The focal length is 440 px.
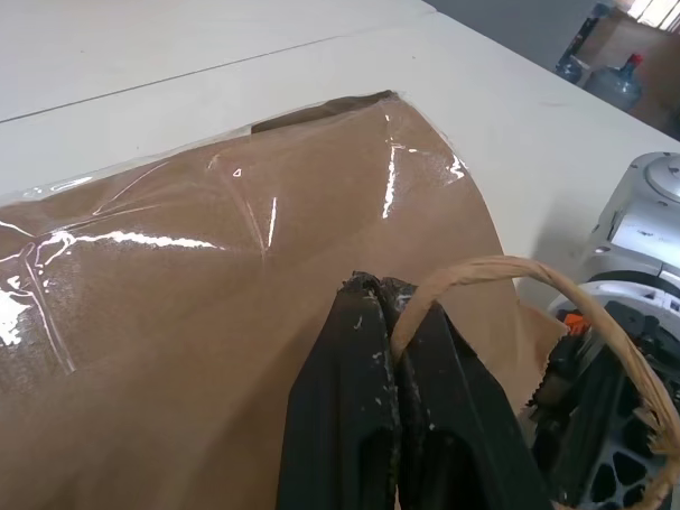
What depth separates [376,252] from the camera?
0.12m

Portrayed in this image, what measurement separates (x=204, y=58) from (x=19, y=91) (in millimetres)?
131

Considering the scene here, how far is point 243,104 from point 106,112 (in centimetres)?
8.9

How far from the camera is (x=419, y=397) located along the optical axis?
0.06 m

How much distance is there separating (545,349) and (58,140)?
0.26 meters

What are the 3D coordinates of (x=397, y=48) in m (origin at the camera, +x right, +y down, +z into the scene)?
(0.060, -0.218, 0.465)

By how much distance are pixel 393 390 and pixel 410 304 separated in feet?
0.06

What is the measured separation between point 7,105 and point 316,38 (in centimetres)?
27.4

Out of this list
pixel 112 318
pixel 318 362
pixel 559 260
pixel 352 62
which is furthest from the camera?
pixel 352 62

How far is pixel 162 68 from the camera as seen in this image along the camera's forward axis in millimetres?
320

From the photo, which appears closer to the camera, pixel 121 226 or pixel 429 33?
pixel 121 226

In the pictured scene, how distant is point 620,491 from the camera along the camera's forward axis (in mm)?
118

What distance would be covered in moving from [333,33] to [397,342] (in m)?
0.45

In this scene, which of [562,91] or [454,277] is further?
[562,91]

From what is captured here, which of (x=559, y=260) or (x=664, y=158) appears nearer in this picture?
(x=664, y=158)

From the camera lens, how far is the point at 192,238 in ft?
0.35

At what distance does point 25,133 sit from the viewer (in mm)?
240

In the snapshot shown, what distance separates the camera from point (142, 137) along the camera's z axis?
26.2 centimetres

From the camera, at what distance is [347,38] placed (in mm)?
448

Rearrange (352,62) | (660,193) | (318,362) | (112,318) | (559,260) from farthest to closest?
(352,62), (559,260), (660,193), (112,318), (318,362)

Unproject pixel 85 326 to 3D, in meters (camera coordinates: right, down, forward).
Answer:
(-0.053, 0.015, 0.092)

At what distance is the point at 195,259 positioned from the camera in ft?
0.34

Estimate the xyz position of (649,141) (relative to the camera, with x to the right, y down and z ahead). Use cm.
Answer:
(33.9, -12.4, 47.9)
